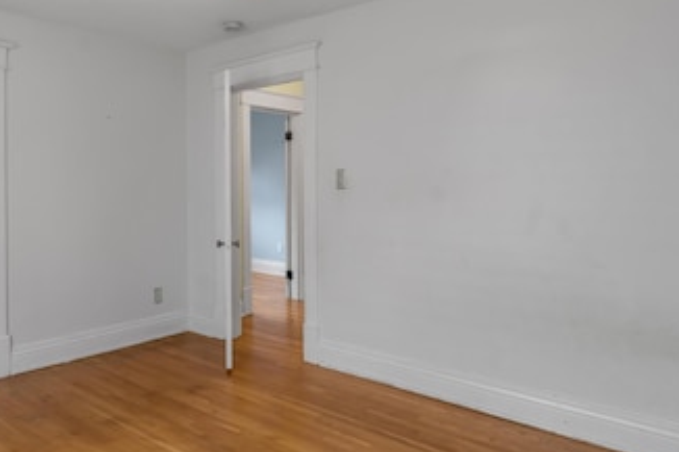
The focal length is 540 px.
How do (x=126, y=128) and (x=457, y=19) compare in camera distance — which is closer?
(x=457, y=19)

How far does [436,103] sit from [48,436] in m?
2.94

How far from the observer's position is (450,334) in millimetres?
3525

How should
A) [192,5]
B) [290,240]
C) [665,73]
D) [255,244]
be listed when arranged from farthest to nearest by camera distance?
1. [255,244]
2. [290,240]
3. [192,5]
4. [665,73]

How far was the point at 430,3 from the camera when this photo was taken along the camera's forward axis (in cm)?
350

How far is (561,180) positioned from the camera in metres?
3.19

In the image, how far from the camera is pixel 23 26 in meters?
3.49

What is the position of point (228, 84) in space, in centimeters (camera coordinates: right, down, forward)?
(-82, -103, 381)

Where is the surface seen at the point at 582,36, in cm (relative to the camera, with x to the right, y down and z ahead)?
(122, -99, 309)

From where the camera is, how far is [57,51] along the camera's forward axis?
3701 millimetres

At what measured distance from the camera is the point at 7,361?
3445 millimetres

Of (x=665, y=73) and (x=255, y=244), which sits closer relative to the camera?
(x=665, y=73)

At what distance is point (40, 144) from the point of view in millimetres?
3633

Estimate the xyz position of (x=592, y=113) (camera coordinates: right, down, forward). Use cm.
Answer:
(126, -59, 309)

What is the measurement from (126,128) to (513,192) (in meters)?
2.93

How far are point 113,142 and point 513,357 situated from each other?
3.23m

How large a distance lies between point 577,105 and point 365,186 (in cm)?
131

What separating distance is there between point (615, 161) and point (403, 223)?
1198 millimetres

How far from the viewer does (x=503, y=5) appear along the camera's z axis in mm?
3285

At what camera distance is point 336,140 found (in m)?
3.89

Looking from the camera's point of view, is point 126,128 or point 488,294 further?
point 126,128

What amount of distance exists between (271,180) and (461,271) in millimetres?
4668

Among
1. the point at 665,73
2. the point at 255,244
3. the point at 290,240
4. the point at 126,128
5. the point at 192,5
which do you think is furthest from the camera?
the point at 255,244
